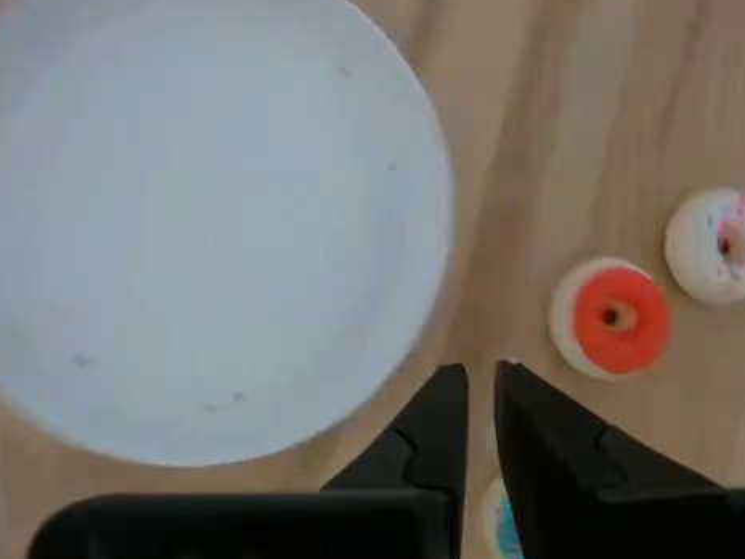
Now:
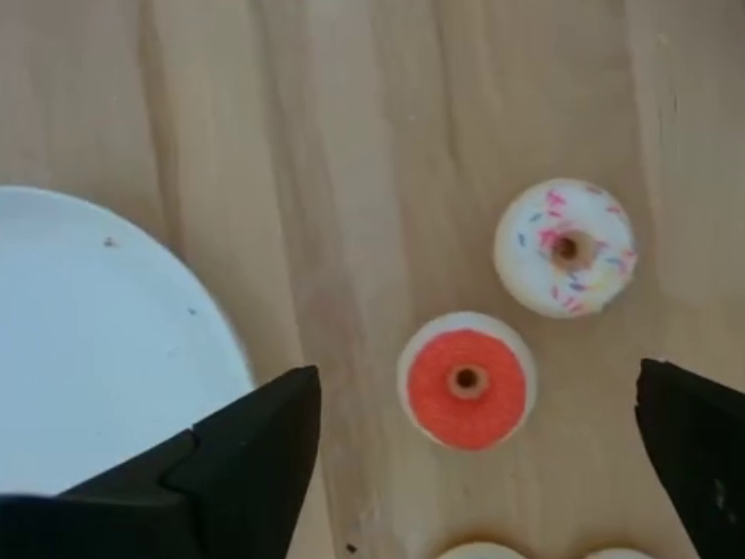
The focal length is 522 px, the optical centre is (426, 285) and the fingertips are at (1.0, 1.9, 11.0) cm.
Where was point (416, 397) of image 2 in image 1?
[580, 312]
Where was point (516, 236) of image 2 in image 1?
[705, 216]
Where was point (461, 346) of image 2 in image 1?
[631, 285]
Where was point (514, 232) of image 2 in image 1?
[704, 212]
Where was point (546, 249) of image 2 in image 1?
[719, 237]
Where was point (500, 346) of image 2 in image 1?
[658, 298]
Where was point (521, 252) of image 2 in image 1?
[704, 230]
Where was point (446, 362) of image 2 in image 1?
[613, 294]
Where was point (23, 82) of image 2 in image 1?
out of view
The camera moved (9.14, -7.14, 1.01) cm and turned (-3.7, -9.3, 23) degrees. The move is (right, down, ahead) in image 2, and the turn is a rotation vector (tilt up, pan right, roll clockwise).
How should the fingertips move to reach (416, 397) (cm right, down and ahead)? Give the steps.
Match in image 1: (580, 312)
Lens distortion: small
Without the rotation = (580, 312) rotated by (3.7, 9.3, -23) degrees = (667, 196)
Shift in x = 667 − 416 = 251 px
Pixels from centre = 667 − 426 = 241 px
Depth = (focal length × move right − pixels from centre × move ahead) ÷ shift = (522 × 9.14 − 241 × 1.01) ÷ 251 = (4771.08 − 243.41) ÷ 251 = 4527.67 ÷ 251 = 18.0 cm
Right of the camera = (x − centre x) × depth ÷ focal length = (416 − 426) × 18.0 ÷ 522 = -0.3 cm
Down from the camera = (y − centre y) × depth ÷ focal length = (397 − 285) × 18.0 ÷ 522 = 3.9 cm
From the fingertips = (right, down, depth) − fingertips = (-0.3, 3.9, 18.0) − (1.0, 1.9, 11.0) = (-1.3, 2.0, 7.0) cm
Would closing now pinch that exact spot? no
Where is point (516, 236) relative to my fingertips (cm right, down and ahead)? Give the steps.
Match in image 1: (705, 216)
Lens distortion: small
Without the rotation = (705, 216) rotated by (3.7, 9.3, -23) degrees = (765, 38)
Shift in x = 765 − 516 = 249 px
Pixels from centre = 765 − 426 = 339 px
Depth = (focal length × move right − pixels from centre × move ahead) ÷ shift = (522 × 9.14 − 339 × 1.01) ÷ 249 = (4771.08 − 342.39) ÷ 249 = 4428.69 ÷ 249 = 17.8 cm
Right of the camera = (x − centre x) × depth ÷ focal length = (516 − 426) × 17.8 ÷ 522 = 3.1 cm
Down from the camera = (y − centre y) × depth ÷ focal length = (236 − 285) × 17.8 ÷ 522 = -1.7 cm
From the fingertips = (right, down, depth) − fingertips = (3.1, -1.7, 17.8) − (1.0, 1.9, 11.0) = (2.1, -3.6, 6.8) cm
Would closing now pinch that exact spot? no
